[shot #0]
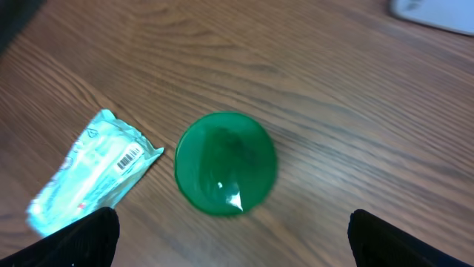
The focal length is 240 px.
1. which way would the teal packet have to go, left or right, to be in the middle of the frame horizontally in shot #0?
right
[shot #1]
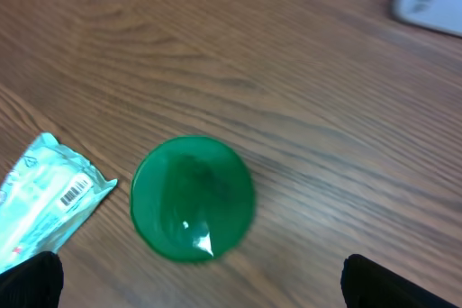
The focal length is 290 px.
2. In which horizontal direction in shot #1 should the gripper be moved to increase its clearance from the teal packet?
right
